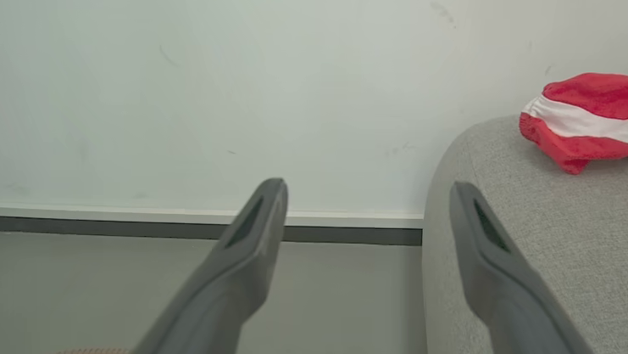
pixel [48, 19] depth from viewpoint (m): 0.69
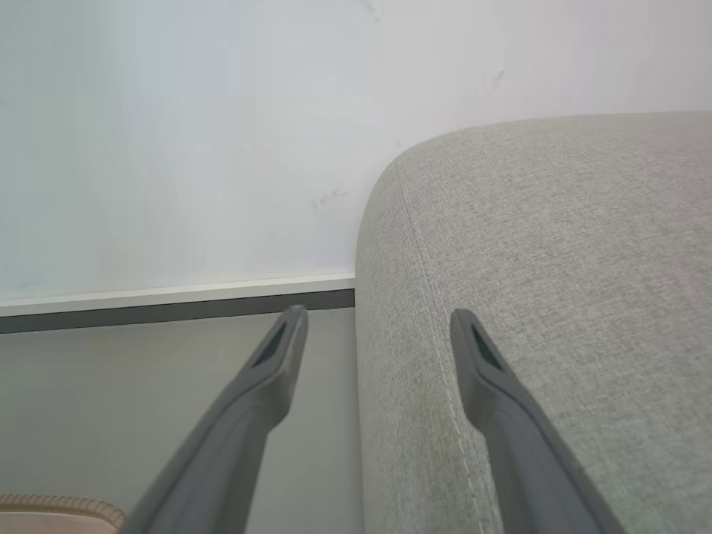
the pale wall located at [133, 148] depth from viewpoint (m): 0.48
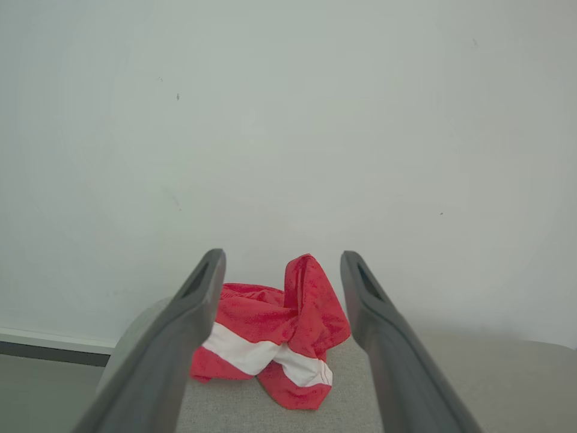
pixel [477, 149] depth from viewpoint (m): 0.57
